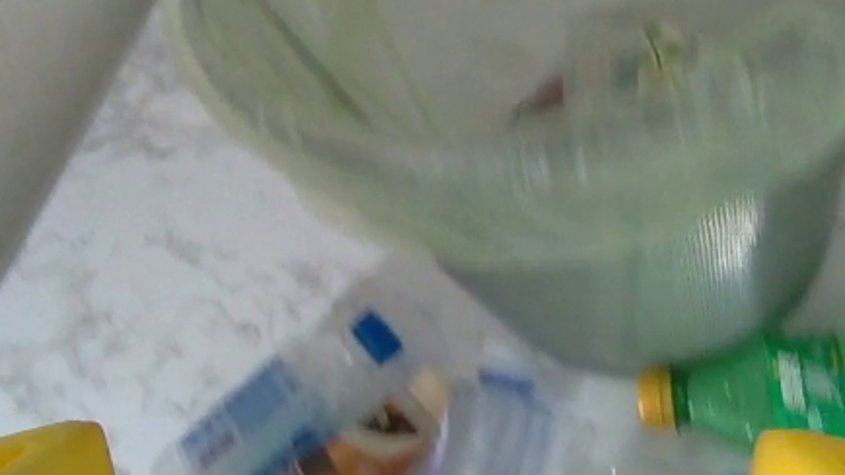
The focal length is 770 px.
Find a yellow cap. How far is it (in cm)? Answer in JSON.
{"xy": [653, 388], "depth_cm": 37.5}
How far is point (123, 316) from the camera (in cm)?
59.3
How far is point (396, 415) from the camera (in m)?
0.429
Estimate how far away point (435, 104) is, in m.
0.457
